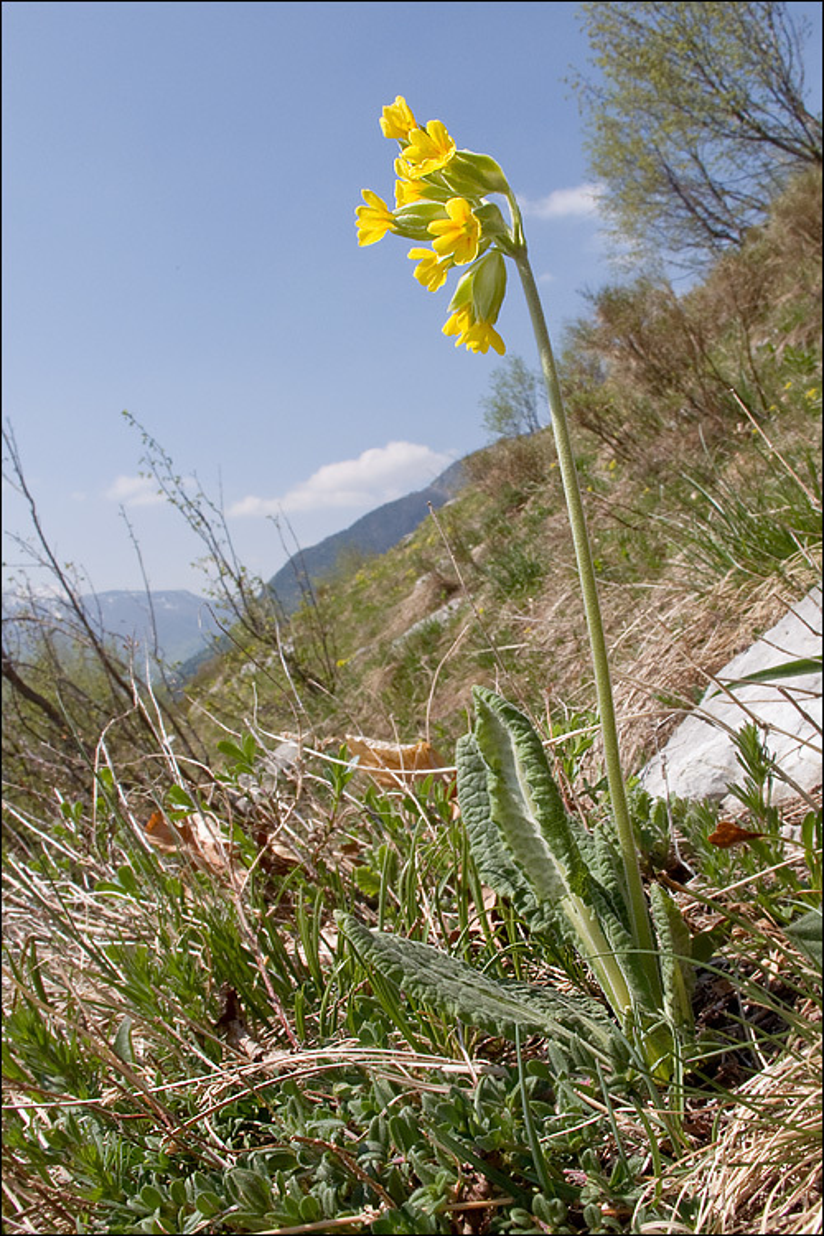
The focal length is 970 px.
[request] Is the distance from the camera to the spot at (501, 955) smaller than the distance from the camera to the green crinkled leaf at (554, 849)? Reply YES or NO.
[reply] NO
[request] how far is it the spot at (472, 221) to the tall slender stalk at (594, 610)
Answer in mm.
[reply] Approx. 85 millimeters
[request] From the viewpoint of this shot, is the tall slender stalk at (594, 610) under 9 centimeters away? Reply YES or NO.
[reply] NO
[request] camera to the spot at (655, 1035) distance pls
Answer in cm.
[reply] Approx. 20.7 centimeters
